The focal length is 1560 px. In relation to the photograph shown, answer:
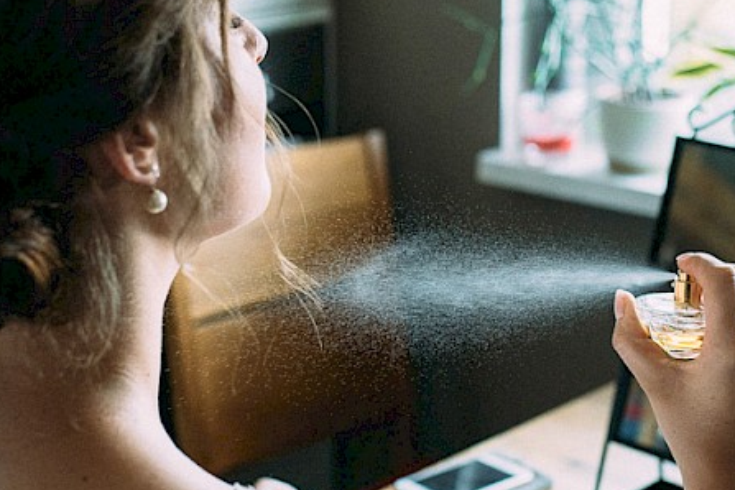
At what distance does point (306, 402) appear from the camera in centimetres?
249

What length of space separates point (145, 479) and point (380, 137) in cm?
161

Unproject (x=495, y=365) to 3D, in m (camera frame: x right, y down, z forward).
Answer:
(0.23, 0.22, 2.80)

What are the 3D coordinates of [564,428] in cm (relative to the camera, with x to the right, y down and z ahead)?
(26, 24, 208)

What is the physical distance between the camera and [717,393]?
45.8 inches

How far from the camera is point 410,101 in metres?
2.88

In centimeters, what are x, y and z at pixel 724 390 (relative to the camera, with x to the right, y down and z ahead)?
(27, 11, 116)

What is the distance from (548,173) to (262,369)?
57 cm

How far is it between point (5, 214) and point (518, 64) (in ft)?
5.93

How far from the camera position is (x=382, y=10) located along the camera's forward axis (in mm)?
2870

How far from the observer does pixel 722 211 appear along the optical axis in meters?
1.80

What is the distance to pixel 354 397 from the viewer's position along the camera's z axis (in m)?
2.59

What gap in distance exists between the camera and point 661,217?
6.01 ft

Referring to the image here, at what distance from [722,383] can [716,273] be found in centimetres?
9

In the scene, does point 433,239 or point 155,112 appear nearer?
point 155,112

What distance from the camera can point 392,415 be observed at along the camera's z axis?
2.61 meters

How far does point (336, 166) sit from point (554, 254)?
1.37 feet

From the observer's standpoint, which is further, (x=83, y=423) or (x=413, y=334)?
(x=413, y=334)

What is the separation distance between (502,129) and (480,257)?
454 mm

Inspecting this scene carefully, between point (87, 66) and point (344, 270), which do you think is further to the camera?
point (344, 270)

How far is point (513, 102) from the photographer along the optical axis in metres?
2.73
